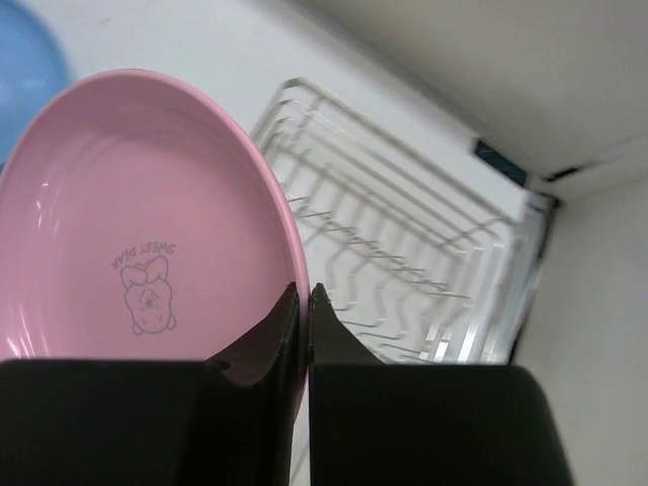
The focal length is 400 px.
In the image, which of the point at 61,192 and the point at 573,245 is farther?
the point at 573,245

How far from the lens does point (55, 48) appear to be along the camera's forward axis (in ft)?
1.343

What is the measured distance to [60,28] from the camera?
1.376 feet

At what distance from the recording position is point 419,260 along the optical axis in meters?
0.507

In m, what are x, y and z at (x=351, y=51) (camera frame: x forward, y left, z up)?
(0.532, -0.037, 0.267)

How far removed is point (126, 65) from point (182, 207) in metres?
0.349

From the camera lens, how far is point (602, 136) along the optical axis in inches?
20.78

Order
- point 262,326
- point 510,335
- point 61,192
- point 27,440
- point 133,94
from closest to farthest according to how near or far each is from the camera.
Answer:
point 27,440 < point 262,326 < point 133,94 < point 61,192 < point 510,335

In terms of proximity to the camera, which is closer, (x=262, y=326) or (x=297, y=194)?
(x=262, y=326)

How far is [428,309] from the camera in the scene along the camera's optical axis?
502 mm

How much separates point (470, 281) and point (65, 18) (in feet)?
1.855

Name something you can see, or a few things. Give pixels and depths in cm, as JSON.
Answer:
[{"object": "pink plate", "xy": [142, 233], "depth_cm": 19.0}]

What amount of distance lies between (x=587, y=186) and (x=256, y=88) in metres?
0.511

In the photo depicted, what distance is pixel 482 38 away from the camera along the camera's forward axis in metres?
0.477

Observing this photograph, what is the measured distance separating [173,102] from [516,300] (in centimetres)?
59.0

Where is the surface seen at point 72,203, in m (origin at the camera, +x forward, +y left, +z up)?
(0.203, 0.131, 0.024)

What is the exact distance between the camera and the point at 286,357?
0.263ft

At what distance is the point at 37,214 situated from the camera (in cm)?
20.4
